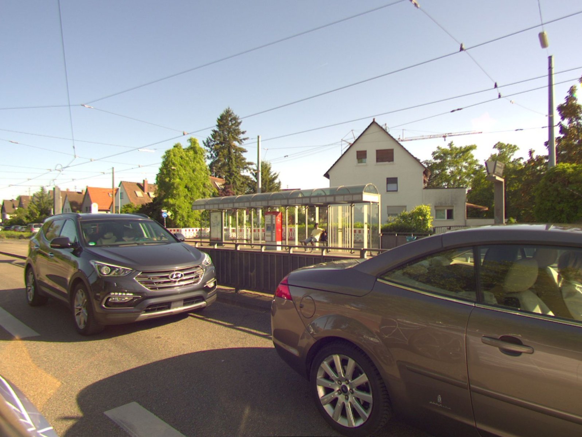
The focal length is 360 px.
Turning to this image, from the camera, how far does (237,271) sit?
702cm

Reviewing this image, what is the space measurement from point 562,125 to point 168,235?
26.1 m

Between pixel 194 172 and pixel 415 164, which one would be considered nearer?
pixel 415 164

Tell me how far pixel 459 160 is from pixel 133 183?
61.0m

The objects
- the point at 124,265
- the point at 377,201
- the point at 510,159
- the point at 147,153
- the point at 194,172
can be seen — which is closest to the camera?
the point at 124,265

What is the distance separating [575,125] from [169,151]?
135ft

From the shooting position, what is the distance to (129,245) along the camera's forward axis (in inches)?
223

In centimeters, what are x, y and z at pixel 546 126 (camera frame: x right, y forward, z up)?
(1403, 1944, 488)

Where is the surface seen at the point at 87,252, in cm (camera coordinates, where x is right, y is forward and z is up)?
(-279, 508, -45)

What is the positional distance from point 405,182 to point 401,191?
0.88 meters

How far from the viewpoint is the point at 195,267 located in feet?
17.7

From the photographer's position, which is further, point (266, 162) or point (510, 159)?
point (266, 162)

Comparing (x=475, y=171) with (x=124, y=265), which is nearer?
(x=124, y=265)

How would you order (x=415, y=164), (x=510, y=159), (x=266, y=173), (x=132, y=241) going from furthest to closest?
(x=266, y=173), (x=510, y=159), (x=415, y=164), (x=132, y=241)

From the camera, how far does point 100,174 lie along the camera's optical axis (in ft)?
91.2

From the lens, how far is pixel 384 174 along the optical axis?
117ft

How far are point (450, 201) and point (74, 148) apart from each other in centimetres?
2997

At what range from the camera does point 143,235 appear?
23.5 feet

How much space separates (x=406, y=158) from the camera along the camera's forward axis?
35.0 metres

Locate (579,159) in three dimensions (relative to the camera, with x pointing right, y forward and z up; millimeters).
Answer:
(17960, 21941, 3571)

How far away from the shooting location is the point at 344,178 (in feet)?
121

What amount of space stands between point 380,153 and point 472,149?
23.5 m

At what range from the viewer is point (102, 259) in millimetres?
4955
